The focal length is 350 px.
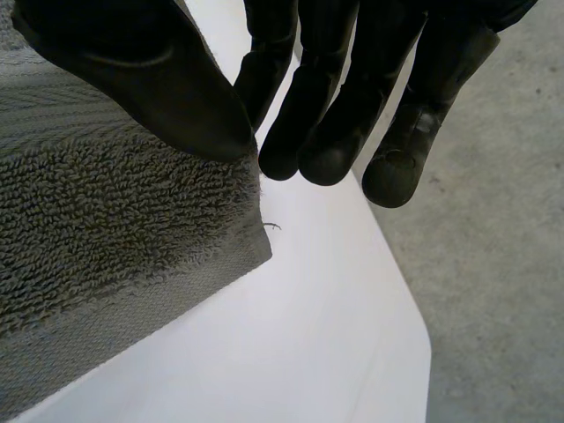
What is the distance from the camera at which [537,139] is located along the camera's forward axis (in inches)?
17.57

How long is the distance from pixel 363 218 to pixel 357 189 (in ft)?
0.168

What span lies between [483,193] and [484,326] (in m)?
0.208

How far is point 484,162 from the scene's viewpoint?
479 mm

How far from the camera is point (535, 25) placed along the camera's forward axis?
16.60 inches

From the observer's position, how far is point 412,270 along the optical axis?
0.557m

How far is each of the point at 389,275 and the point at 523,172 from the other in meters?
0.227

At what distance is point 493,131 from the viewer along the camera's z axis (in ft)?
1.527

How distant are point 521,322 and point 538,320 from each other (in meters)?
0.022

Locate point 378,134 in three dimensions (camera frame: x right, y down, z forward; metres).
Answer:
(0.153, -0.114, 0.531)

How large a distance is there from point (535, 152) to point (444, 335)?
0.307m

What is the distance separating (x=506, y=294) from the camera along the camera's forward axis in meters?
0.504

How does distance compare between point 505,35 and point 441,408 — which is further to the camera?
point 441,408

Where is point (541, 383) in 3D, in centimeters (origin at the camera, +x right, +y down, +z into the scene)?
(38.9, 26.0, 51.1)

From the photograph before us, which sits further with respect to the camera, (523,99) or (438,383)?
(438,383)

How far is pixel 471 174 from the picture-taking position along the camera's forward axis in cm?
48.9

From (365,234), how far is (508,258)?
20.7 cm

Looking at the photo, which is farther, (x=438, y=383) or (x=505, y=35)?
(x=438, y=383)

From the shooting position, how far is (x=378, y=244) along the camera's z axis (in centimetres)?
51.9

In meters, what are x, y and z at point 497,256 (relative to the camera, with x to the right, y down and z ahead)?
(0.316, 0.070, 0.498)

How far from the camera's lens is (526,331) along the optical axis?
1.651 feet
